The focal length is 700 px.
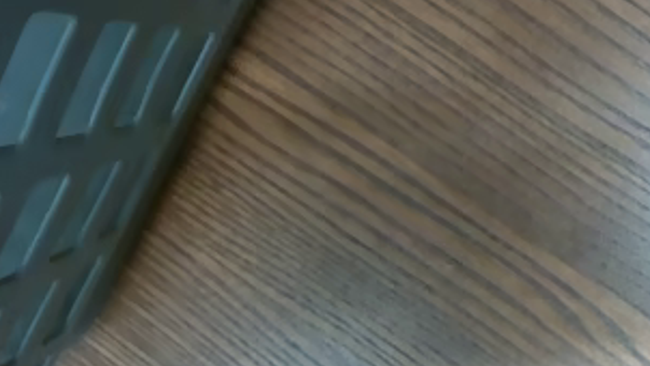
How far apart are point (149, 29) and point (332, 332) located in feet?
0.42

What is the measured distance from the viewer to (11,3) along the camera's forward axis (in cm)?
11.6

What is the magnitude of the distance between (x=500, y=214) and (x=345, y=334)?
6.9 centimetres

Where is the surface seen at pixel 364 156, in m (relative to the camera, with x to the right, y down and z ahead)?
(0.014, -0.009, 0.239)

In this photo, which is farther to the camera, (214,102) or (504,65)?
(214,102)

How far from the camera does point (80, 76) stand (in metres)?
0.14

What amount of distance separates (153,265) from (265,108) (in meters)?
0.07

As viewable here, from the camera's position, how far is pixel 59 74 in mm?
138

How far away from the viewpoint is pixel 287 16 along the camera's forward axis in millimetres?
242

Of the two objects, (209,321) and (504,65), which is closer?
(504,65)

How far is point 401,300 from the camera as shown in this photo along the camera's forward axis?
9.43 inches

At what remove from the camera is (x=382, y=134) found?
0.776 ft

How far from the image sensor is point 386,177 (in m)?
0.24

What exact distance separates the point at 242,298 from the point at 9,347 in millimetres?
82

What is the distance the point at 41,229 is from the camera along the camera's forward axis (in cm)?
16.8

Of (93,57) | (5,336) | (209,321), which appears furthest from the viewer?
(209,321)

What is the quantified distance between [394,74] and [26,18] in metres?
0.13

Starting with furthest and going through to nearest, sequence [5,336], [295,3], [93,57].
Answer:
[295,3] → [5,336] → [93,57]

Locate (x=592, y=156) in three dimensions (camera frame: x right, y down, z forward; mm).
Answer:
(87, -9, 216)

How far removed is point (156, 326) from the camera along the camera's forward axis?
0.27 m

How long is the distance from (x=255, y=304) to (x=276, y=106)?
7.0 cm

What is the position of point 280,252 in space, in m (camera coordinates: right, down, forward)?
(-0.014, 0.025, 0.251)

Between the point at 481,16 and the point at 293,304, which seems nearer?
the point at 481,16
